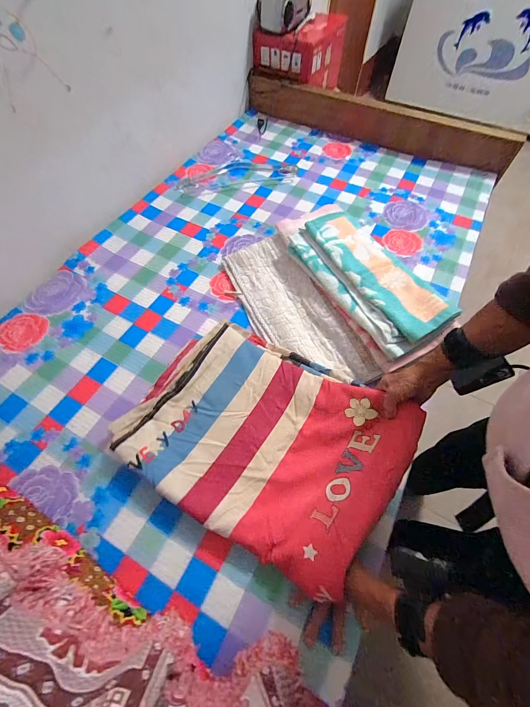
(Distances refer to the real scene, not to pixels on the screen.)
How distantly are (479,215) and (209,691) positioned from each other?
127.1 cm

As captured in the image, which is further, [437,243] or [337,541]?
[437,243]

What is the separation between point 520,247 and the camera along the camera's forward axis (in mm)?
1972

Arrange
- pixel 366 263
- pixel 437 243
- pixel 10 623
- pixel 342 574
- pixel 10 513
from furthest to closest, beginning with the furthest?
pixel 437 243 → pixel 366 263 → pixel 10 513 → pixel 342 574 → pixel 10 623

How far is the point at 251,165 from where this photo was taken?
1.034 m

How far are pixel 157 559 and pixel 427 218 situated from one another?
1.130m

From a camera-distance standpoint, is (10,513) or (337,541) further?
(10,513)

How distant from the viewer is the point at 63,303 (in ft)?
2.448

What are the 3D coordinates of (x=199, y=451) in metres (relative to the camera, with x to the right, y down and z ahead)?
(-0.126, 0.189, 0.550)

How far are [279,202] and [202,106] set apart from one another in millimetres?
582

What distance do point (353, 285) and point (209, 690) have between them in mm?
695

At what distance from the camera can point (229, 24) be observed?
2.867 ft

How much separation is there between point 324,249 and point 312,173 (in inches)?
19.14

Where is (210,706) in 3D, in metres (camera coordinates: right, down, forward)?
(-0.058, 0.374, 0.298)

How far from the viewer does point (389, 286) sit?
0.657 m

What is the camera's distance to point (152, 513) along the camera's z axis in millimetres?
526

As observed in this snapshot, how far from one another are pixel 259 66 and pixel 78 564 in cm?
152.5

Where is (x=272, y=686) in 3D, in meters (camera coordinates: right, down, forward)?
(0.008, 0.361, 0.306)

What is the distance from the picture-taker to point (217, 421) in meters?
0.579

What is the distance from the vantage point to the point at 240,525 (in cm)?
48.2

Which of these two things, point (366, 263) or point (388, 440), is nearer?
point (388, 440)

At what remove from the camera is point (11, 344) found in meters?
0.683

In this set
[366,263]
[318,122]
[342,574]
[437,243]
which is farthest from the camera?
[318,122]
